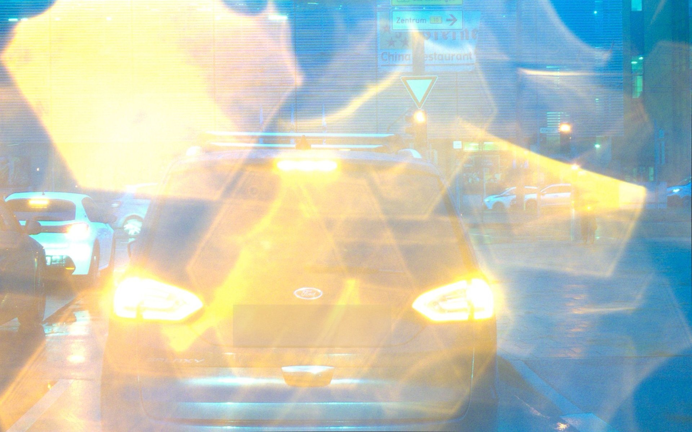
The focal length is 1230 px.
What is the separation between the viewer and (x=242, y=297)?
5.07 meters

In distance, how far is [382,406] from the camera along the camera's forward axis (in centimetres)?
502

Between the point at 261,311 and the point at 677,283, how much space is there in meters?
12.8

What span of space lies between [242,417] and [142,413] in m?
0.41

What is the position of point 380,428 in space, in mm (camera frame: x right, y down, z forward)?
(151, 890, 5090)

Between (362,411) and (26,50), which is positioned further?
(26,50)

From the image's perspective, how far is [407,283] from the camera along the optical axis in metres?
5.12

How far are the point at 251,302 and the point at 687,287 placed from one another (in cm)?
1234

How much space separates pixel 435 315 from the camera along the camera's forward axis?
16.9 ft

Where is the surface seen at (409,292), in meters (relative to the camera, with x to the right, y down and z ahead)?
(0.27, 0.33, 5.10)

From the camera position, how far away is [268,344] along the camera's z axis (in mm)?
5040

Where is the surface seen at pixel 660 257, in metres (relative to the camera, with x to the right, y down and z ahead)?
(5.77, 0.83, 22.49)

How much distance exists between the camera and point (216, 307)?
17.0 ft

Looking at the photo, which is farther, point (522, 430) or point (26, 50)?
point (26, 50)

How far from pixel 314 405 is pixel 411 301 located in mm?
584

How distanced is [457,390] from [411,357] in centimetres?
24

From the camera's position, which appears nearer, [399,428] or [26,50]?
[399,428]

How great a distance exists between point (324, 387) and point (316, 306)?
331mm

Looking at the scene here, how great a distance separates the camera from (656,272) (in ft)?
62.8

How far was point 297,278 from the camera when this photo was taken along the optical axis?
5.10m

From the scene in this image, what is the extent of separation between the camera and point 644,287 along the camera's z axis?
55.5 feet
